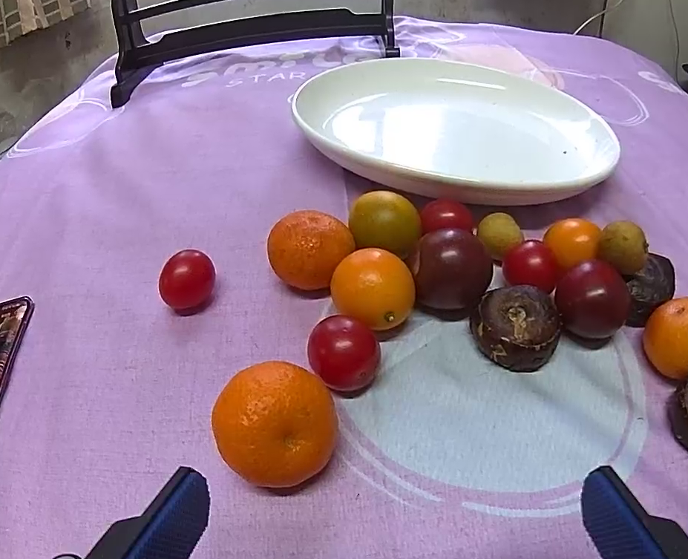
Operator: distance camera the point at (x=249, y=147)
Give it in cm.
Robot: 35 centimeters
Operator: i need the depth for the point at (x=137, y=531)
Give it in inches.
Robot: 3 inches
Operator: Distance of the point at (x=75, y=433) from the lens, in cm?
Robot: 18 centimeters
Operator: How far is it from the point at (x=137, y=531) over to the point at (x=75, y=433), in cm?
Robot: 13 centimeters
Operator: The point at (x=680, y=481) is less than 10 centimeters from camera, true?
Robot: no
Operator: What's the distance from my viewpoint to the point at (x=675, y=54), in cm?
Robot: 100 centimeters
